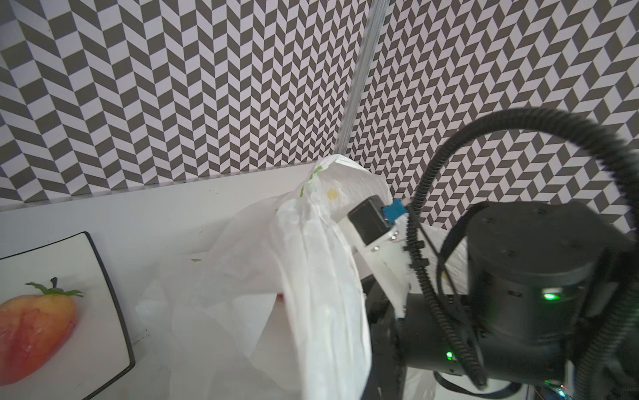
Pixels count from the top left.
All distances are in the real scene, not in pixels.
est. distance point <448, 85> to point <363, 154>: 30.2 cm
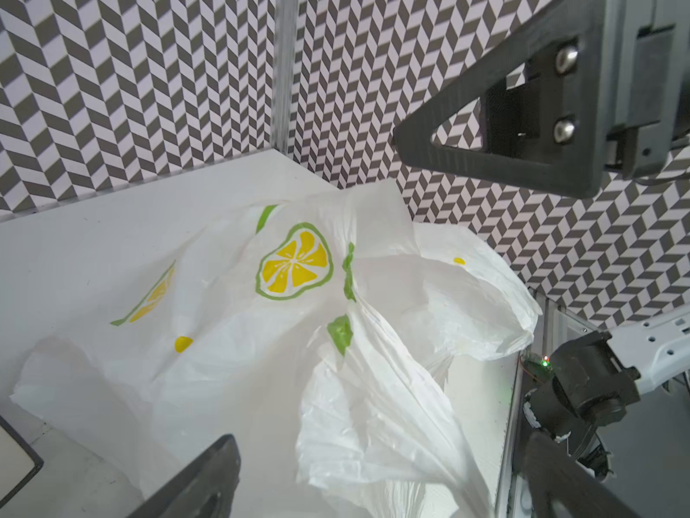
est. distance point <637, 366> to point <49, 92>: 75.8 cm
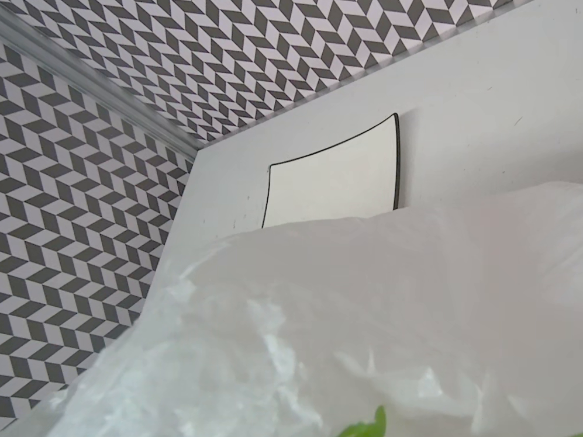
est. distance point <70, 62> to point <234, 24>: 30.8 cm
